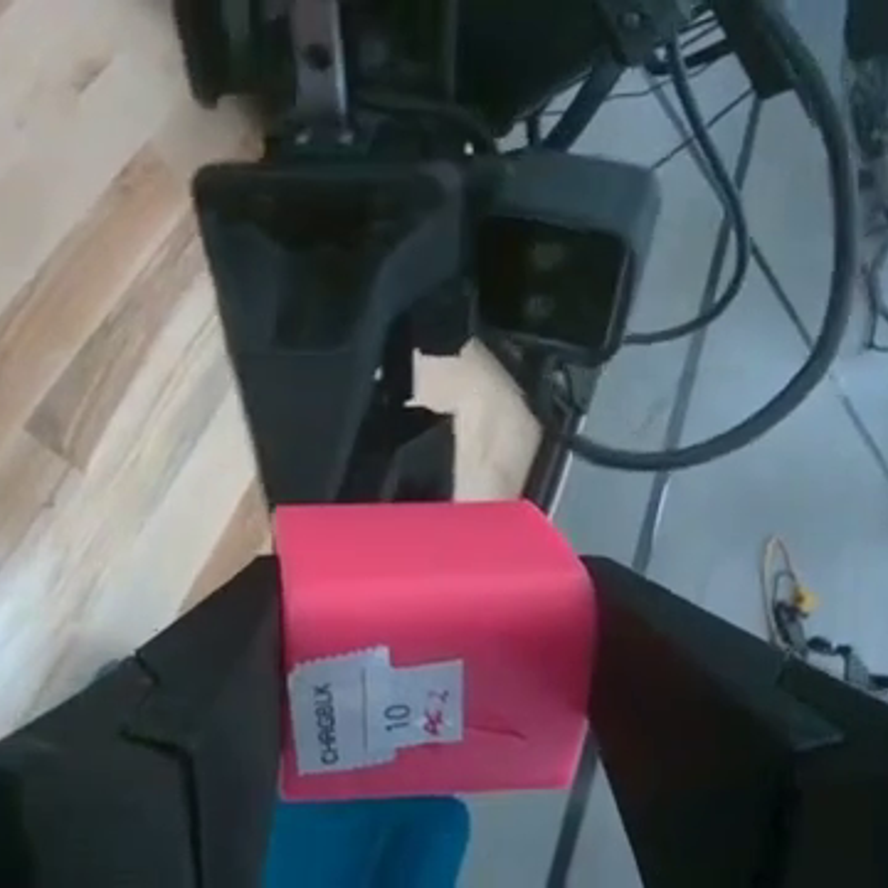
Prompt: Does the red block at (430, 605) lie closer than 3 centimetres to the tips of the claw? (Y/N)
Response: Y

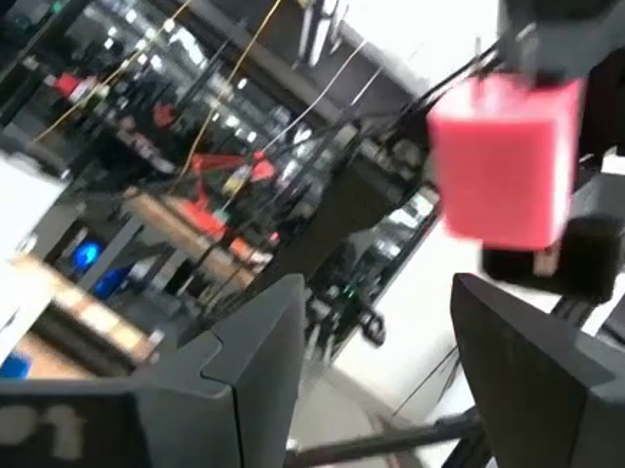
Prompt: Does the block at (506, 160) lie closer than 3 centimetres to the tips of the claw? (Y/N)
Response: N

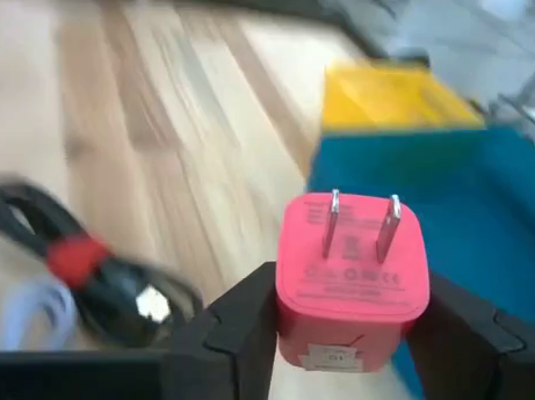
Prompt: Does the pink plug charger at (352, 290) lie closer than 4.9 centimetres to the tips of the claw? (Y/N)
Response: Y

